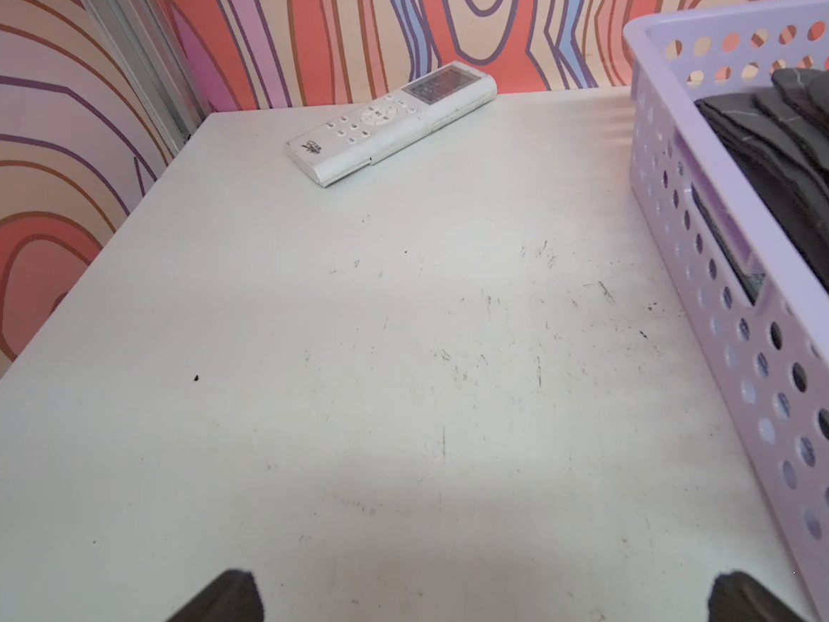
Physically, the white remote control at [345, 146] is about 15.6 centimeters in length.
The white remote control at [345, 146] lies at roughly 32.5 centimeters from the camera.
